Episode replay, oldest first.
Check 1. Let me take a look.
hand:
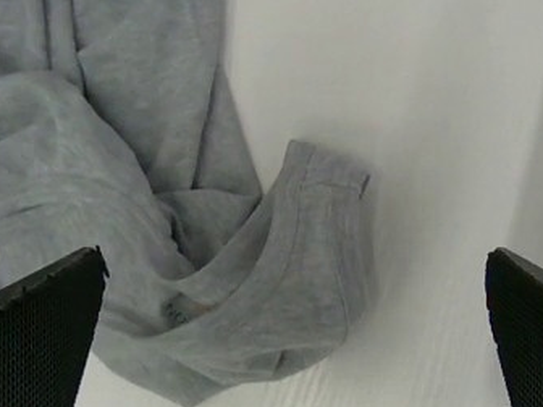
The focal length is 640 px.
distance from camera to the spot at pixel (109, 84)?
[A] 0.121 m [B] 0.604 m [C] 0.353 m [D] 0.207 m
C
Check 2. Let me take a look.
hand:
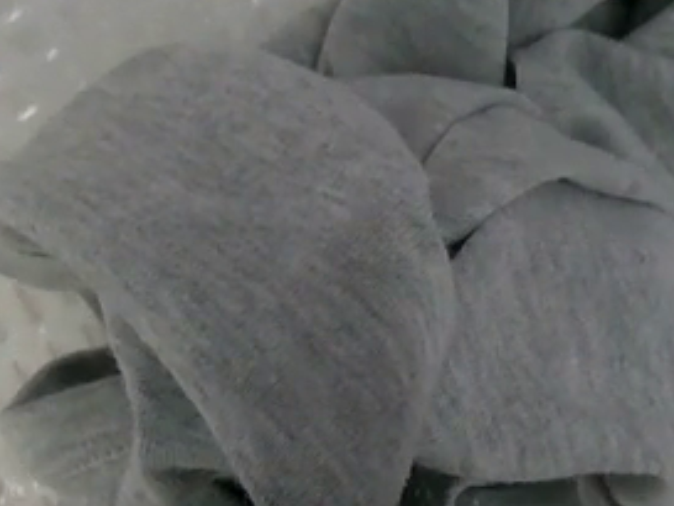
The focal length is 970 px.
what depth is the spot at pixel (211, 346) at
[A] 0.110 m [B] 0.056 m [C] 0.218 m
A
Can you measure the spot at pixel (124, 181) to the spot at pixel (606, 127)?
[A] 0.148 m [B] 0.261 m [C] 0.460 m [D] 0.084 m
D
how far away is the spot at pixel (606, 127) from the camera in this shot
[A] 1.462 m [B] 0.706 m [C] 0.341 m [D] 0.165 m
D
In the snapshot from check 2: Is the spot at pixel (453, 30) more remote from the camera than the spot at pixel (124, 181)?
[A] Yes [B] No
A
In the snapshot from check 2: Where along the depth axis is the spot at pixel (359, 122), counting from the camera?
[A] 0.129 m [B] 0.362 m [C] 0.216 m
A
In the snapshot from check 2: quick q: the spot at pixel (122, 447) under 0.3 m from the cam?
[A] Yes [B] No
A
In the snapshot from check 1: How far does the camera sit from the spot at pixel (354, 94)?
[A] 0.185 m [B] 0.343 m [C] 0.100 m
B
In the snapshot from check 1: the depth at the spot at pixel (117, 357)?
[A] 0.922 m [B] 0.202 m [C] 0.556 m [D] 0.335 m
D
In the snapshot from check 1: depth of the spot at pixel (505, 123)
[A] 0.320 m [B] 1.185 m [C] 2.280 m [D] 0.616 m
A
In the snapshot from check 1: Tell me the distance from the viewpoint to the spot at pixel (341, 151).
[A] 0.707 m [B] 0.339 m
B
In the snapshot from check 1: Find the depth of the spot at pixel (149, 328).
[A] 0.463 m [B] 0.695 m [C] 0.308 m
C
